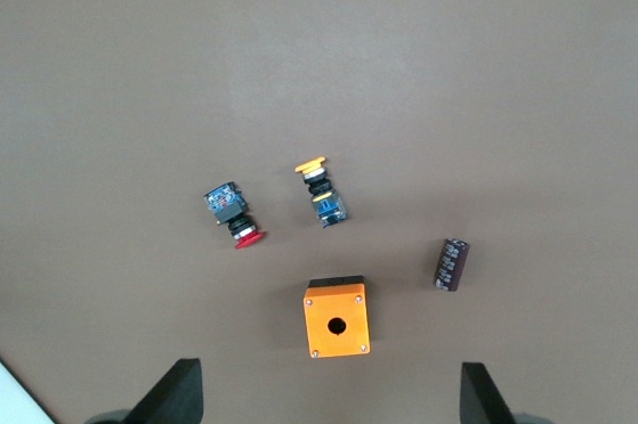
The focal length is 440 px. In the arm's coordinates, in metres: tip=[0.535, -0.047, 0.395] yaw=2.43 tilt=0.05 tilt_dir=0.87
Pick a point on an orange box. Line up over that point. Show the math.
Orange box: at (334, 301)
Where the gripper would land: (352, 208)
Gap right in the image: about -0.022 m
Gap up in the image: about -0.101 m
Image right, in the arm's axes = (cos(yaw), sin(yaw)) = (cos(2.43), sin(2.43)) = (-0.757, 0.653)
Image up, in the arm's axes = (-sin(yaw), cos(yaw)) = (-0.653, -0.757)
Move = gap right * image right + gap up * image up = -0.022 * (-0.757, 0.653) + (-0.101) * (-0.653, -0.757) = (0.083, 0.062) m
Goal = tip + move = (0.535, -0.047) + (0.083, 0.062) = (0.618, 0.015) m
Distance to move = sqrt(0.083^2 + 0.062^2) = 0.104 m
Lined up already (within 0.02 m)? 0.104 >= 0.02, so no
